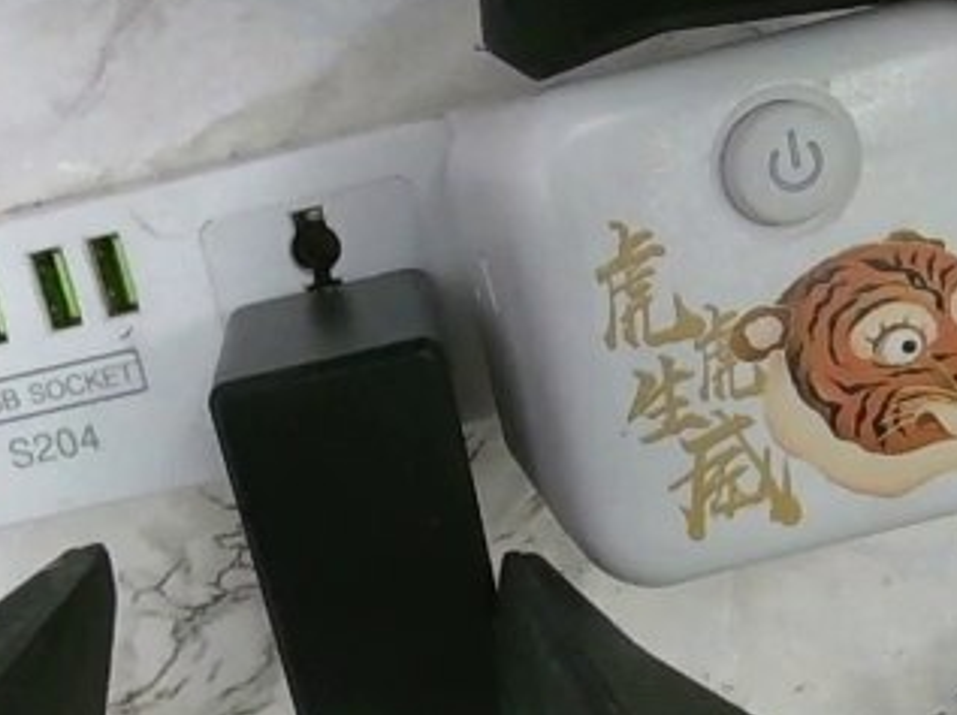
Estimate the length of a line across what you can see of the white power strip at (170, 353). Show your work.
Real size ≈ 5.6 cm
Edge pixels: (132, 191), (201, 485)
Size in the image = √((201 - 132)² + (485 - 191)²) = 302 px
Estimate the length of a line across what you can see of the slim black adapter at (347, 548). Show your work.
Real size ≈ 2.9 cm
Edge pixels: (257, 568), (478, 521)
Size in the image = √((478 - 257)² + (568 - 521)²) = 226 px
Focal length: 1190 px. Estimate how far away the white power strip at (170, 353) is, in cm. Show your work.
Distance from the camera = focal length × real size / size in the image = 1190 × 5.6 / 302 = 22.1 cm
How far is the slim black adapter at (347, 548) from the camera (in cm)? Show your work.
Distance from the camera = focal length × real size / size in the image = 1190 × 2.9 / 226 = 15.3 cm
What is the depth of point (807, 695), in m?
0.231
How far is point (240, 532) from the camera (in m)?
0.228
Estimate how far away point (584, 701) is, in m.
0.096
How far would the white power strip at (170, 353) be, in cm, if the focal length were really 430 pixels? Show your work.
Distance from the camera = focal length × real size / size in the image = 430 × 5.6 / 302 = 8.0 cm
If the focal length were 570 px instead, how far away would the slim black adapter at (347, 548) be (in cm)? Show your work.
Distance from the camera = focal length × real size / size in the image = 570 × 2.9 / 226 = 7.3 cm
